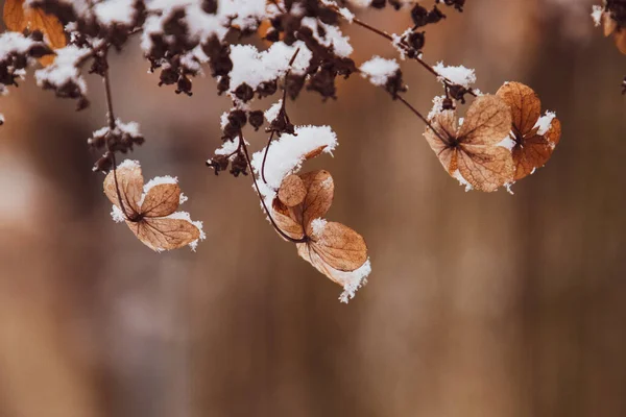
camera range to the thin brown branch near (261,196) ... 7 in
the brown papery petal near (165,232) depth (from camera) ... 7 in
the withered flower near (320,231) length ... 1 in
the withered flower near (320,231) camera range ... 7 in
